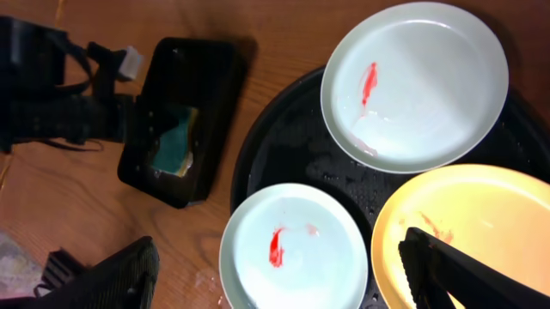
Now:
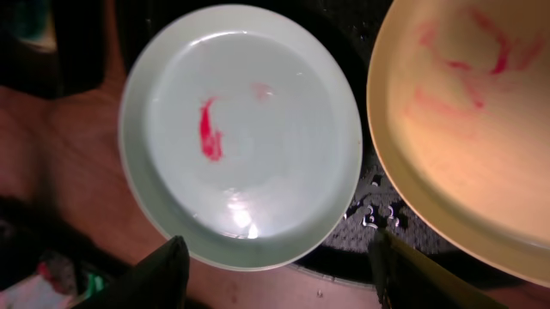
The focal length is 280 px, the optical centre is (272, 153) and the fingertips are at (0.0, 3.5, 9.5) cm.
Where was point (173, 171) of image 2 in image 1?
[246, 269]
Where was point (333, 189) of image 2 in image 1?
[349, 297]
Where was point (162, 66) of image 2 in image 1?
[255, 205]
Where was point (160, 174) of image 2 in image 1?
[238, 273]
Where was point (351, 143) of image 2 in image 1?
[361, 270]
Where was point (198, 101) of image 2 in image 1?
[273, 228]
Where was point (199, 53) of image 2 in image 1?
[279, 203]
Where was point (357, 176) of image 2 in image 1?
[363, 290]
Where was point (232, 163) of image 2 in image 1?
[287, 270]
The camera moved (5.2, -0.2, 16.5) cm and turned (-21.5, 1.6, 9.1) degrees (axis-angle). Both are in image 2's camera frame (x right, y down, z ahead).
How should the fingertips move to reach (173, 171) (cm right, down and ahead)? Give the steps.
Match in image 1: (246, 269)
Lens distortion: small
Corrected for the turn = (246, 269) rotated by (21.5, -1.6, -9.1) degrees = (250, 161)
Parallax in x = 250 - 173 = 77 px
Pixels from centre = 250 - 272 = -22 px
Depth = (focal length × move right - pixels from centre × move ahead) / parallax = (280 × 5.2 - (-22) × 16.5) / 77 = (1456 - (-363)) / 77 = 1819 / 77 = 23.6 cm
Right of the camera = (x - centre x) × depth / focal length = (173 - 272) × 23.6 / 280 = -8.3 cm
Down from the camera = (y - centre y) × depth / focal length = (171 - 153) × 23.6 / 280 = 1.5 cm
From the fingertips = (right, down, depth) - fingertips = (-8.3, 1.5, 23.6) - (0.0, 3.5, 9.5) = (-8.3, -2.0, 14.1) cm
If I closed now, would that point be between the fingertips? no
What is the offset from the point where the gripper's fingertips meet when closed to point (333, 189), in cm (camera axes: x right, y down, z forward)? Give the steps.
Match in image 1: (349, 297)
Lens distortion: small, but there's too little parallax to triangulate reliably
Depth by eye ≈ 19.0 cm
Right of the camera = (x - centre x) × depth / focal length = (333 - 272) × 19.0 / 280 = 4.1 cm
Down from the camera = (y - centre y) × depth / focal length = (189 - 153) × 19.0 / 280 = 2.4 cm
From the fingertips = (right, down, depth) - fingertips = (4.1, 2.4, 19.0) - (0.0, 3.5, 9.5) = (4.1, -1.1, 9.5) cm
If I closed now, would that point be between the fingertips? no
